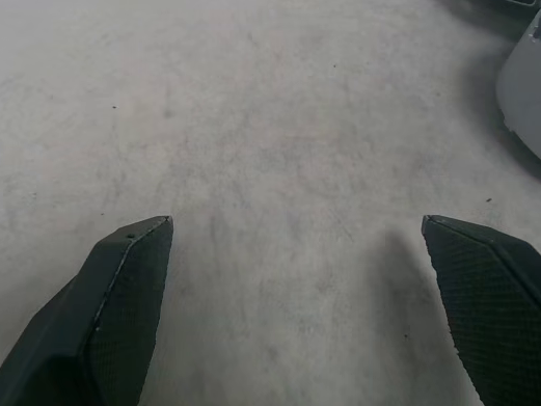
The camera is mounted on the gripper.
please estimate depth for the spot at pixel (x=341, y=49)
It's roughly 14.7 centimeters from the lens.
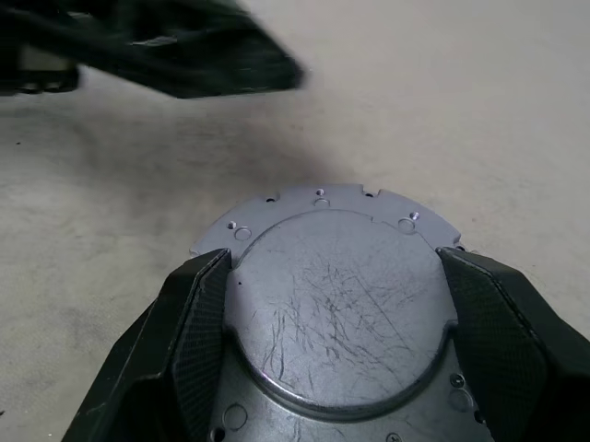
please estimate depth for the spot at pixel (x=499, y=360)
It's roughly 6.9 centimeters from the lens.
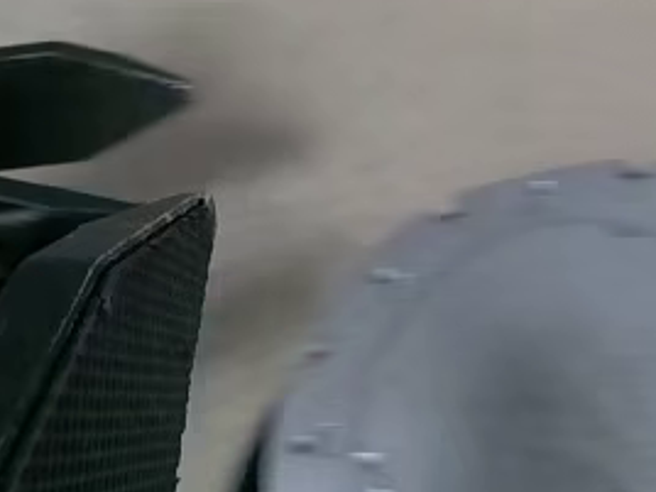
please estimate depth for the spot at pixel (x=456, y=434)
It's roughly 12.7 centimeters from the lens.
